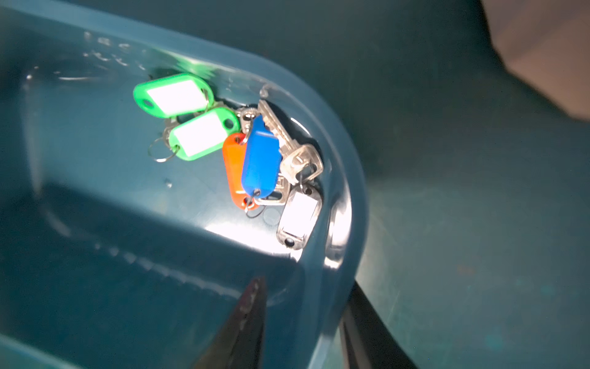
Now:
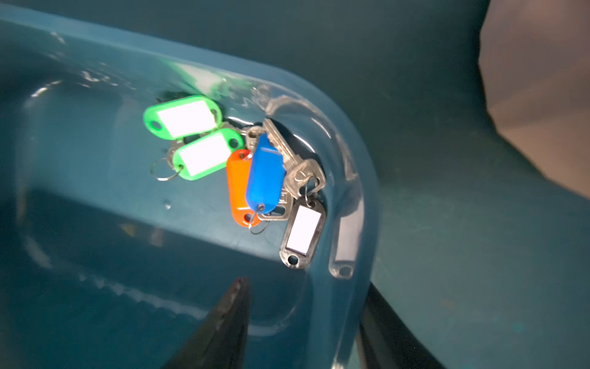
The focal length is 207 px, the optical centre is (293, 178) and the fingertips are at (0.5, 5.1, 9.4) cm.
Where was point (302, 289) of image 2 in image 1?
[296, 270]
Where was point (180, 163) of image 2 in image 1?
[176, 144]
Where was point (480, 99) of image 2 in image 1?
[483, 33]
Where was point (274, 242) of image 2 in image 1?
[272, 224]
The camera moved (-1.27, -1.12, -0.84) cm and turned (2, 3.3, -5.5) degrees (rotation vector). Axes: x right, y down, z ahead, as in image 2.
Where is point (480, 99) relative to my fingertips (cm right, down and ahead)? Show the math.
Match in image 1: (483, 33)
Lens distortion: small, but non-square pixels can throw off triangulation
Depth ≈ 11.5 cm
Right of the camera ≈ 10.4 cm
Down from the camera ≈ -4.1 cm
From the fingertips = (right, down, depth) - fingertips = (10.4, -4.1, 11.5) - (0.5, 5.1, 9.4) = (9.9, -9.2, 2.1) cm
Between the fingers? no
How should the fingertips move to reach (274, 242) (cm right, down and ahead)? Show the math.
Match in image 1: (272, 224)
Lens distortion: small
Without the rotation = (272, 224) rotated by (-2, -3.3, 5.5) degrees = (255, 229)
Parallax in x = 255 - 274 = -19 px
Pixels from centre = 255 - 293 = -38 px
Depth = (focal length · move right - pixels from centre · move ahead) / parallax = (207 · (-1.27) - (-38) · (-0.84)) / (-19) = (-262.89 - 31.92) / (-19) = -294.81 / (-19) = 15.5 cm
Right of the camera ≈ -1.4 cm
Down from the camera ≈ 4.5 cm
From the fingertips = (right, down, depth) - fingertips = (-1.4, 4.5, 15.5) - (0.5, 5.1, 9.4) = (-1.9, -0.6, 6.1) cm
Between the fingers? no
